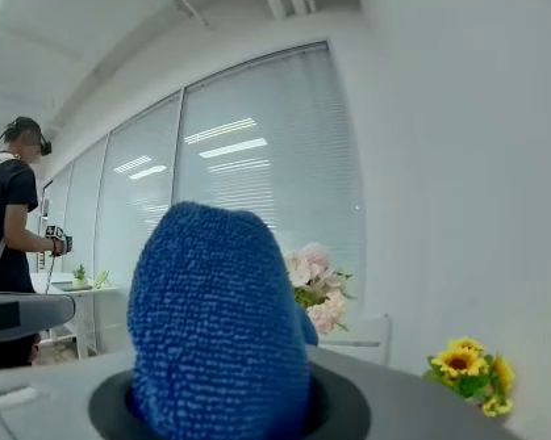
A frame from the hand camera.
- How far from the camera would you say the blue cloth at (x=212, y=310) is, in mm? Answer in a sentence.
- The blue cloth at (x=212, y=310) appears at a camera distance of 53 millimetres.
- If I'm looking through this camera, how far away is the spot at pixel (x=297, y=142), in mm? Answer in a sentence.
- The scene depth at the spot at pixel (x=297, y=142) is 1002 millimetres.
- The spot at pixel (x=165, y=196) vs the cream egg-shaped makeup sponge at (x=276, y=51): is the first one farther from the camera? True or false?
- I don't see any cream egg-shaped makeup sponge in this image.
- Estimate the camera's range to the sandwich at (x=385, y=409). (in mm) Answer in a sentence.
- I don't see a sandwich.
